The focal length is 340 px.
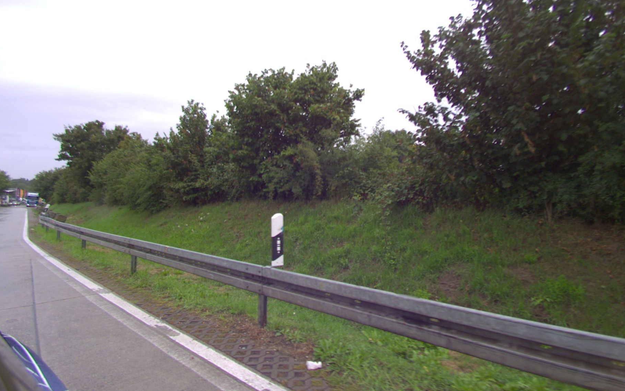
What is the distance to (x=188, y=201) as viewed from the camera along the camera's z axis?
49.7ft

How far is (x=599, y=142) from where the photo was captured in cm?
530

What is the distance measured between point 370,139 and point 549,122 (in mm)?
4699

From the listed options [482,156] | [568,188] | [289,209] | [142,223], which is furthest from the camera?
[142,223]

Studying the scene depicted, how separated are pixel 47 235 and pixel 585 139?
17270 millimetres

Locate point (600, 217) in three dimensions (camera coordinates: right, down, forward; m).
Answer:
(4.43, 0.34, 5.36)

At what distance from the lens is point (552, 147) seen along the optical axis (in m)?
5.68

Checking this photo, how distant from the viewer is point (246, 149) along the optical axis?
1080cm

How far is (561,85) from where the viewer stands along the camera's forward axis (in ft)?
17.3

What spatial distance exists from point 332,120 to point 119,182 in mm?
17256

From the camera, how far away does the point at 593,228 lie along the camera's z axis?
526 centimetres

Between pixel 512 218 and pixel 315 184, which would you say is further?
pixel 315 184

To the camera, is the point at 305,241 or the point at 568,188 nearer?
the point at 568,188

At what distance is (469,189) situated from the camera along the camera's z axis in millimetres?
6831

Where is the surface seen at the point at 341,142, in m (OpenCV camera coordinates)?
(0.97, -1.72, 11.36)

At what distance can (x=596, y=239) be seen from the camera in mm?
5024

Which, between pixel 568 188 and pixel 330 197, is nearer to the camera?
pixel 568 188

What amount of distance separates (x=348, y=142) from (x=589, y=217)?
5.92 metres

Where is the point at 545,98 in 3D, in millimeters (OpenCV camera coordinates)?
(3631, -1468, 5402)

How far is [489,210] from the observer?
6.48 meters

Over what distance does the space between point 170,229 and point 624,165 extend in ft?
40.5

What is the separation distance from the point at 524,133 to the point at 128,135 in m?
31.6

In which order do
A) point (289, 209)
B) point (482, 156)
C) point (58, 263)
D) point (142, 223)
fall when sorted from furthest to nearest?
point (142, 223) > point (289, 209) > point (58, 263) > point (482, 156)
